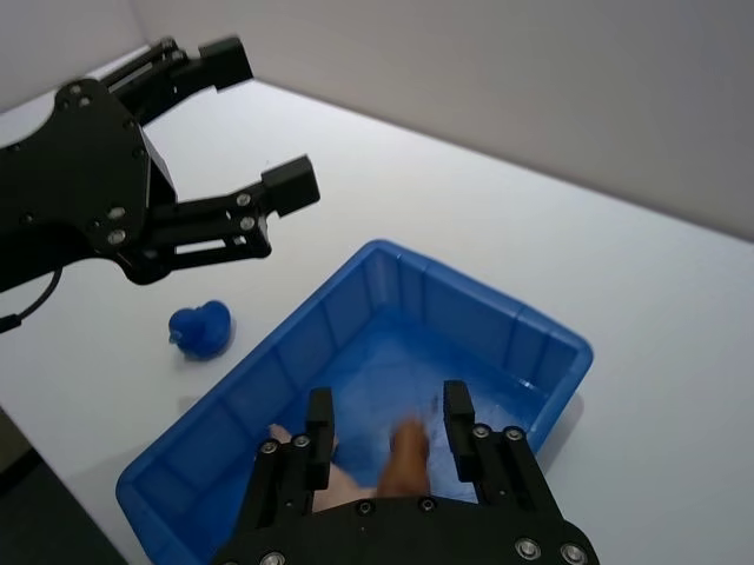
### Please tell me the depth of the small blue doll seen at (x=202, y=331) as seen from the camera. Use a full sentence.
The depth of the small blue doll seen at (x=202, y=331) is 37.9 cm.

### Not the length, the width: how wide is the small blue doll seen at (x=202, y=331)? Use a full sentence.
The true width of the small blue doll seen at (x=202, y=331) is 5.2 cm.

